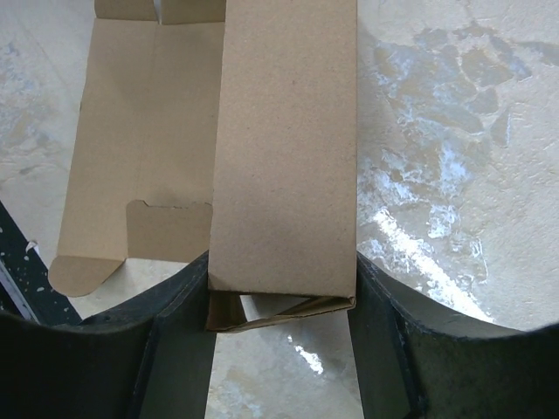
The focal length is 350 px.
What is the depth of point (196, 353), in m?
0.10
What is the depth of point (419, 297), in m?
0.09
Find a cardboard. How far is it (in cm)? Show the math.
Position in the image: (282, 239)
Endpoints: (215, 164), (355, 166)
Span in the image = √((355 - 215)² + (166 - 164)²) = 140 px
Physical span ≈ 4.8 cm
Depth = focal length · physical span / span in the image = 350 · 4.8 / 140 = 12.0 cm
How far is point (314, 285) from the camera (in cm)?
10.9
